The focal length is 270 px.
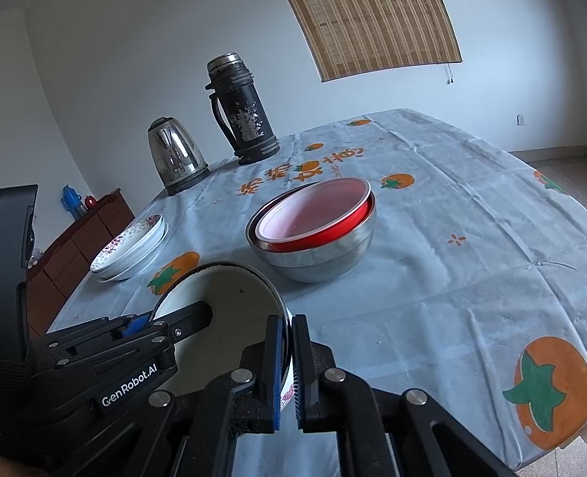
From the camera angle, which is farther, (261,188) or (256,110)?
(256,110)

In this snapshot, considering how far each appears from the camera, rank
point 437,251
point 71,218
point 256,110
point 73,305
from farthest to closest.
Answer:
point 71,218 > point 256,110 > point 73,305 > point 437,251

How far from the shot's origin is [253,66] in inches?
64.80

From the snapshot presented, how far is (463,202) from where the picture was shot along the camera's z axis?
0.286m

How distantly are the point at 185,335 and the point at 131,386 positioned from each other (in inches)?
2.78

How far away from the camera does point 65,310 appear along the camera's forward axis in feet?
1.331

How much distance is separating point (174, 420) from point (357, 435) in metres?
0.051

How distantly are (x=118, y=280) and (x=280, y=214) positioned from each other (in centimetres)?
35.4

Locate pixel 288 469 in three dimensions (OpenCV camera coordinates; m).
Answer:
(-0.001, 0.145, 0.120)

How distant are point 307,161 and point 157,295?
1.372 ft

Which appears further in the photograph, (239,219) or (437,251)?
(239,219)

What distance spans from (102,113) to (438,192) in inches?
106.94

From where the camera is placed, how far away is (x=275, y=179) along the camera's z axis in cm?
55.3

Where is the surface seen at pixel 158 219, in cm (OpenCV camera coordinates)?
(-26.3, -4.0, 46.9)

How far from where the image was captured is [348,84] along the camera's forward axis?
169.9cm

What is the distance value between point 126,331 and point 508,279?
0.998ft

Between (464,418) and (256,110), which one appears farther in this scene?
(256,110)

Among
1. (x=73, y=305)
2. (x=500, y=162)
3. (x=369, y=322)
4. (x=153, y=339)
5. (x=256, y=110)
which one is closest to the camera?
(x=153, y=339)

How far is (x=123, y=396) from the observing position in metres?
0.071

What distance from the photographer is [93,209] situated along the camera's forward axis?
198.0 centimetres

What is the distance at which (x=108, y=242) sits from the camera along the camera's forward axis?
203.0cm

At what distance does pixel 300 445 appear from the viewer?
0.436ft

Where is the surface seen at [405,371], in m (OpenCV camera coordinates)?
(0.079, 0.091, 0.156)
